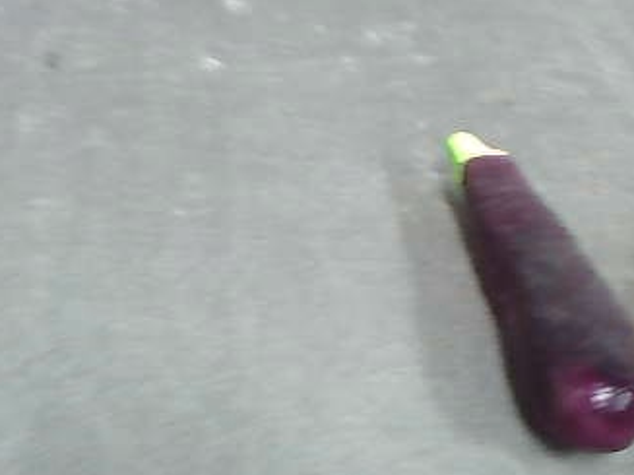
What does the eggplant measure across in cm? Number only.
4.4
